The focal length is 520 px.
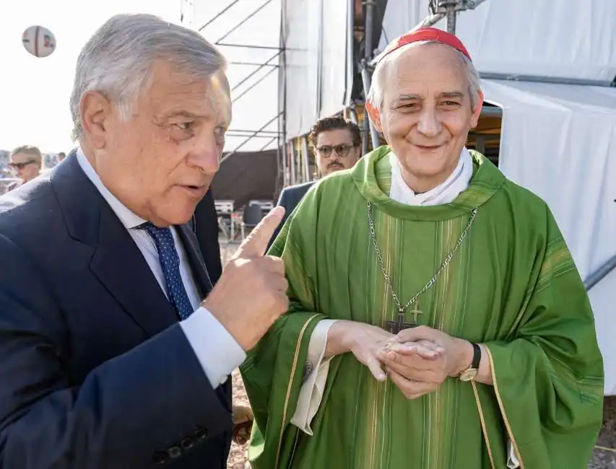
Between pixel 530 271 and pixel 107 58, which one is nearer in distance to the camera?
pixel 107 58

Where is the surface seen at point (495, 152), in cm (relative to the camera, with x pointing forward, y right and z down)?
(820, 297, -130)

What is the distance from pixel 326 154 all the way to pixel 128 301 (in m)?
2.81

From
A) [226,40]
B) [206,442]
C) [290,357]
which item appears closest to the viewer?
[206,442]

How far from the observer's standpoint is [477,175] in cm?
162

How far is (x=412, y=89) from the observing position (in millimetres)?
1476

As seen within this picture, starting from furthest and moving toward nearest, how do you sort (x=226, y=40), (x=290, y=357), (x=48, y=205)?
(x=226, y=40) > (x=290, y=357) > (x=48, y=205)

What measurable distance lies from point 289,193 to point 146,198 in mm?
2267

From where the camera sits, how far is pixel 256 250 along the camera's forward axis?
1.12 meters

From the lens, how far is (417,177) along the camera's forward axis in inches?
62.9

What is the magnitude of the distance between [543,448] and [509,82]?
416cm

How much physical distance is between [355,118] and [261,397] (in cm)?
460

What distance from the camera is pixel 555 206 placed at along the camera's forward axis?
13.4ft

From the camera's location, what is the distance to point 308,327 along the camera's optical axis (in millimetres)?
1519

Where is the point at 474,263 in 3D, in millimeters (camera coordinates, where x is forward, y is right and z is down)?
(1537, 496, 87)

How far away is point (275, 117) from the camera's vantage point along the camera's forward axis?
14.9 m

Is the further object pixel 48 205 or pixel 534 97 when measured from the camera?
pixel 534 97

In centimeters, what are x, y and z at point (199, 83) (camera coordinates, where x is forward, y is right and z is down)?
(108, -23, -32)

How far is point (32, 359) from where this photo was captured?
89 cm

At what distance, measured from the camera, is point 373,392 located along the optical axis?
1545 mm

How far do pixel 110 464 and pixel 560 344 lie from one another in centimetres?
121

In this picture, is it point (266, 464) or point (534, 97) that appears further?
point (534, 97)

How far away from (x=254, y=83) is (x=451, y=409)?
14183 millimetres
